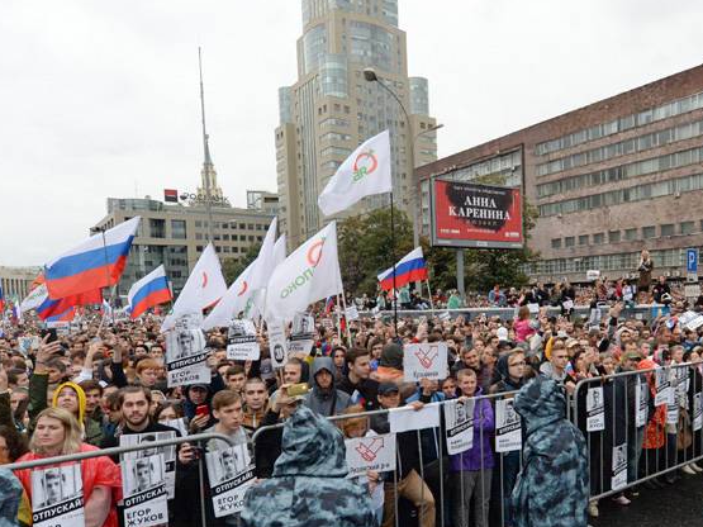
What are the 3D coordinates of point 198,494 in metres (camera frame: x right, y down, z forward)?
(-1.07, 1.66, 4.49)

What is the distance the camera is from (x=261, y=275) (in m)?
10.6

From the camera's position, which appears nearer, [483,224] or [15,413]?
[15,413]

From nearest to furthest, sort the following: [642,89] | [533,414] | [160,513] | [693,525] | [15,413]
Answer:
1. [533,414]
2. [160,513]
3. [693,525]
4. [15,413]
5. [642,89]

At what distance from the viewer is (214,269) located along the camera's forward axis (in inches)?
483

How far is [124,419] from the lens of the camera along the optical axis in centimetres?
499

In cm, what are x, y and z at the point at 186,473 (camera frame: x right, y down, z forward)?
(-112, 148, 442)

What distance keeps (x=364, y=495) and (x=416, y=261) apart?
13424 millimetres

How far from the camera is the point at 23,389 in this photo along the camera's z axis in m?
7.78

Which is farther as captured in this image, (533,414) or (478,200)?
(478,200)

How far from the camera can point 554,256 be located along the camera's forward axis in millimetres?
64974

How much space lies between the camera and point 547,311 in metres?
19.7

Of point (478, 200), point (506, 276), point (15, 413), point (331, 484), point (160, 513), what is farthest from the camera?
point (506, 276)

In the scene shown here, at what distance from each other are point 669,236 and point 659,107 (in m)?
11.4

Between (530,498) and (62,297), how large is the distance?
29.3ft

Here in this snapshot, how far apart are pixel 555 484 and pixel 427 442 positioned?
6.71 feet

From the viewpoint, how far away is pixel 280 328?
930cm

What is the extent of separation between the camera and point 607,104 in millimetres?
58658

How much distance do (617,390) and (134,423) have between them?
4.63 metres

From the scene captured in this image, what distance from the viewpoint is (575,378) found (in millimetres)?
6212

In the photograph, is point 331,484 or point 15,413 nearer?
point 331,484

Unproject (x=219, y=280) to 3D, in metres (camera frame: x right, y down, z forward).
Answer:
(-2.37, 0.38, 12.18)

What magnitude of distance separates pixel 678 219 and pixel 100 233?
51.7 meters
